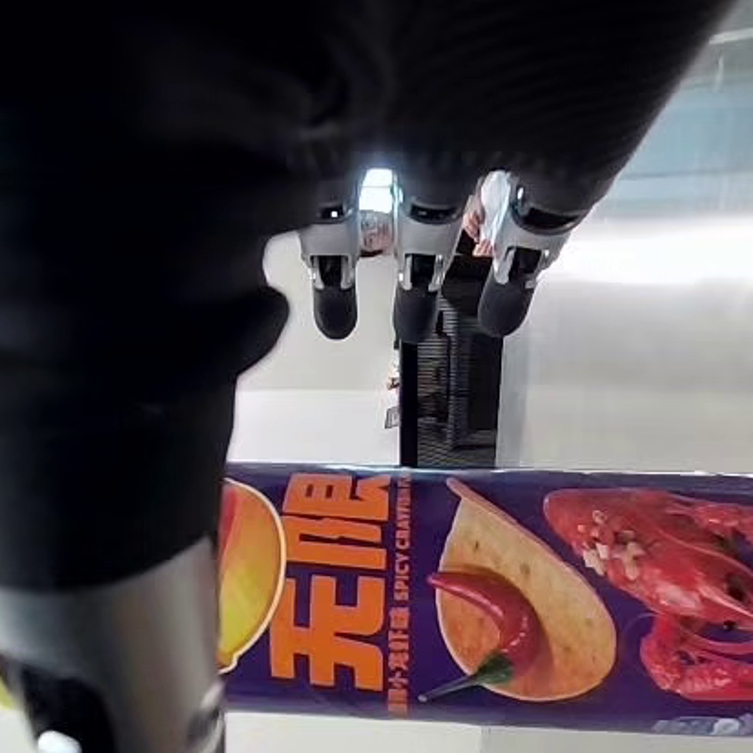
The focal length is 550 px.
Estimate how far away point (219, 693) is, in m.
0.08
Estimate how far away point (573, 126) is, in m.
0.07
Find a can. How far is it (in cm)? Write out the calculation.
Pixel: (577, 600)
Edges: (569, 729), (573, 472)
Size in the image = √((573 − 569)² + (729 − 472)²) = 257 px
Real size ≈ 5.8 cm
Distance from the camera = focal length × real size / size in the image = 550 × 5.8 / 257 = 12.4 cm
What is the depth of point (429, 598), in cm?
12.3
